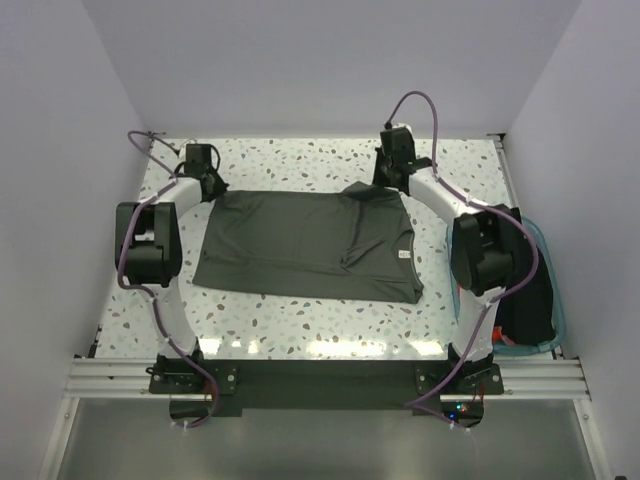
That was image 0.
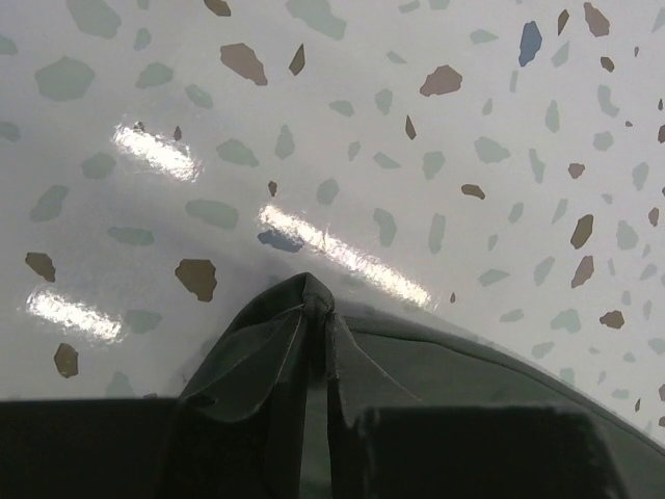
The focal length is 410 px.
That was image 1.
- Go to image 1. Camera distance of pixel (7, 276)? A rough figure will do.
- About 15cm.
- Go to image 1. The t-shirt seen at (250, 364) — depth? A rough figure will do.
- About 9cm from the camera.
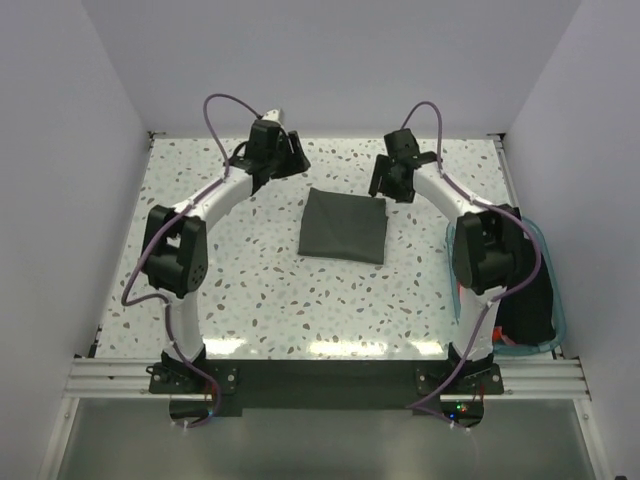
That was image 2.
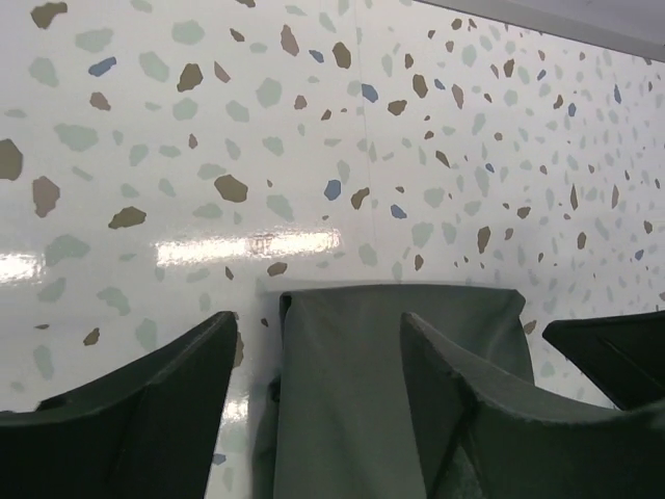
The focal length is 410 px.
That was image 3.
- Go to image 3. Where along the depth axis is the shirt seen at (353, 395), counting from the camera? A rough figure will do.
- 29cm or so.
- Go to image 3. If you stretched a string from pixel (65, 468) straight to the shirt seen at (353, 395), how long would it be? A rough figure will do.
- Close to 25cm.
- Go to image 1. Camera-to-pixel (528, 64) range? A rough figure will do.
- 20cm from the camera.
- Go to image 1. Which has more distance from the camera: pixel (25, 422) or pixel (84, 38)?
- The more distant is pixel (84, 38).
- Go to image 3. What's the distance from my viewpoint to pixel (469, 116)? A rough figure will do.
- The depth is 35cm.
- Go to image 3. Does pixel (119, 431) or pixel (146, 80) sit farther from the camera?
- I think pixel (146, 80).
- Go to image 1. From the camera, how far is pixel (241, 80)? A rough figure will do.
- Depth: 16cm.
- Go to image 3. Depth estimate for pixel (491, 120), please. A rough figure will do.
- Roughly 36cm.
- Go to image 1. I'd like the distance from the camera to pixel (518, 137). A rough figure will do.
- 20cm, roughly.
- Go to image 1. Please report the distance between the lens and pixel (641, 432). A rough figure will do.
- Maybe 26cm.
